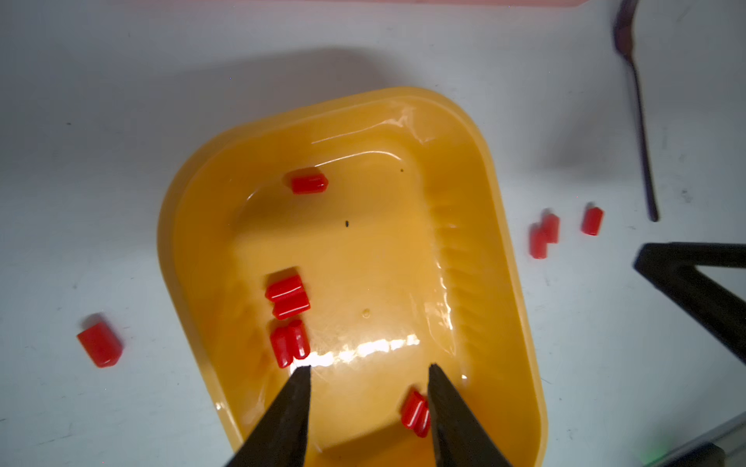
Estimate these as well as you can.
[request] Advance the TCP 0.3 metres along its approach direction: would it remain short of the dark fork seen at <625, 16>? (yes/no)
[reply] No.
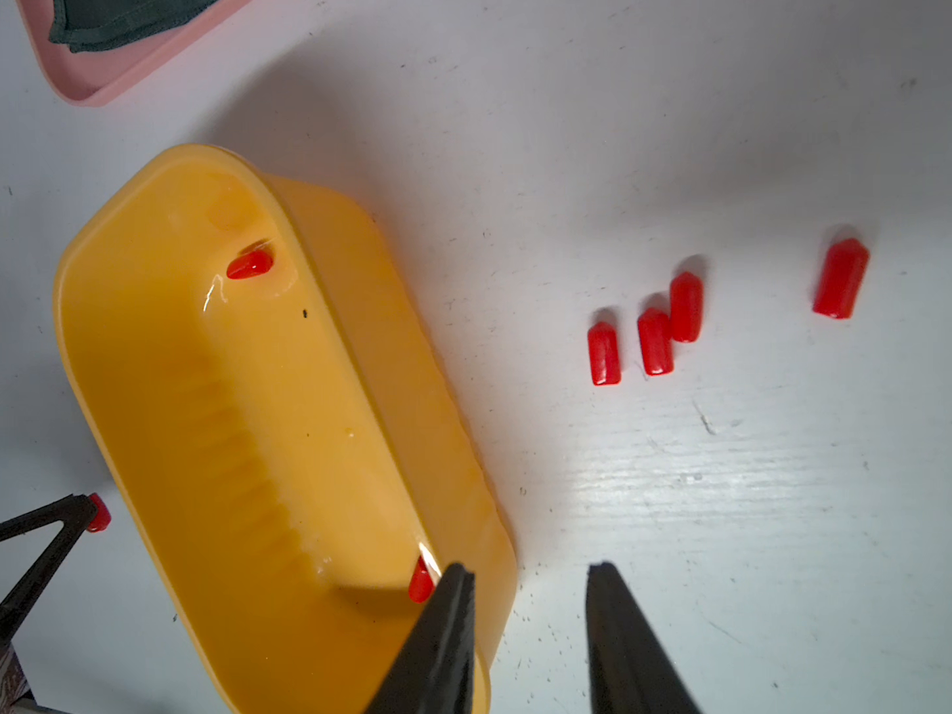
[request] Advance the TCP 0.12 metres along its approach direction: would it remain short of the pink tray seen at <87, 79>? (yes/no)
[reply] Yes.
